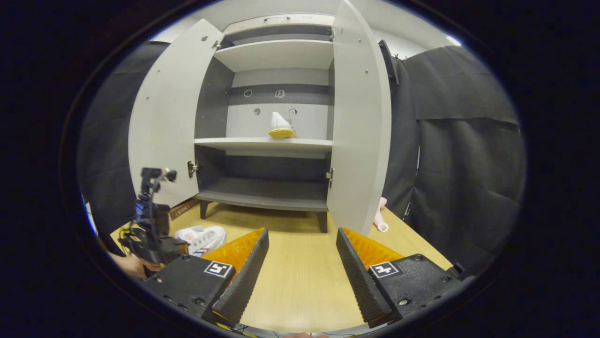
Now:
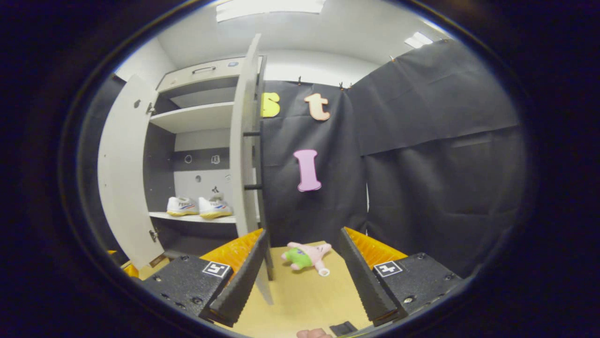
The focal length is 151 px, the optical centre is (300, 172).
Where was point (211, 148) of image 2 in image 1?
[276, 83]
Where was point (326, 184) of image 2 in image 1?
hidden
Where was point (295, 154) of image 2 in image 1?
hidden
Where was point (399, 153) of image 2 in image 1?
[454, 122]
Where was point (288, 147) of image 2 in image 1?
hidden
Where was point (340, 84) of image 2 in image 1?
[395, 55]
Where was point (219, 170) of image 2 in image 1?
[282, 103]
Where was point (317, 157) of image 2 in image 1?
hidden
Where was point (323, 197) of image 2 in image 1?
hidden
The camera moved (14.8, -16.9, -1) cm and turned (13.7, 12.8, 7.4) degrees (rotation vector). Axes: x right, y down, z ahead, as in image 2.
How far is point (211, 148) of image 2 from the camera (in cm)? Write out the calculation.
Match in image 1: (276, 83)
Lens distortion: too large to triangulate
Depth ≈ 67.4 cm
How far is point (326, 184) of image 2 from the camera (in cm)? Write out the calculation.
Match in image 1: hidden, so can't triangulate
Depth ≈ 106.2 cm
